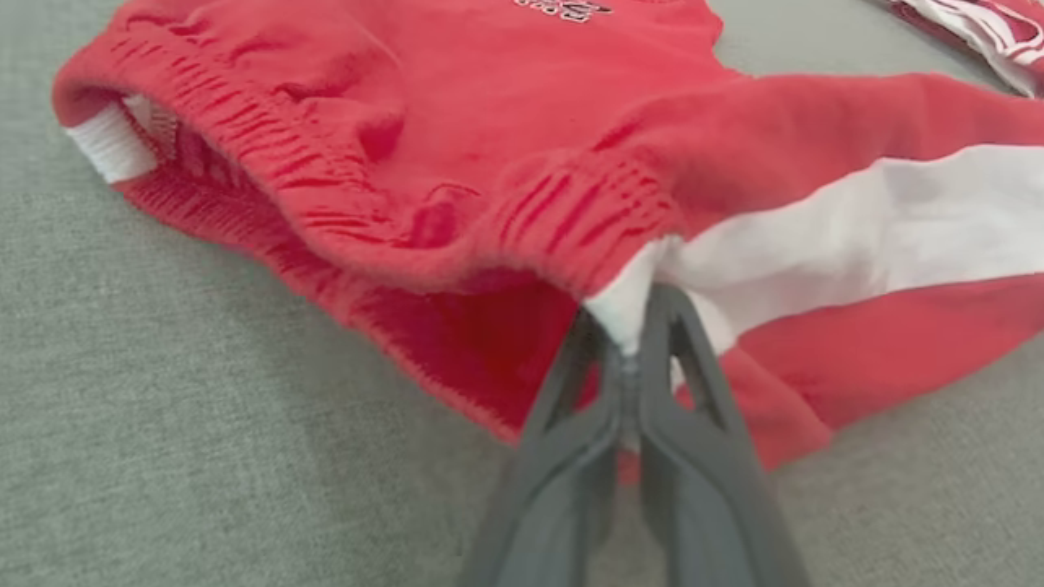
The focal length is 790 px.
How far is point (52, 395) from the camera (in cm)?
16.3
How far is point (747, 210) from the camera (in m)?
0.164
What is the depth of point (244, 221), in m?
0.200
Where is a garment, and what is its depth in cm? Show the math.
Position in the image: (448, 121)
Opposite edges: (78, 53), (1035, 332)
Span in pixels = sqrt((1035 - 78)^2 + (332 - 53)^2) = 997 px
Physical span: about 26.7 cm
Depth = focal length * physical span / span in pixels = 790 * 26.7 / 997 = 21.2 cm
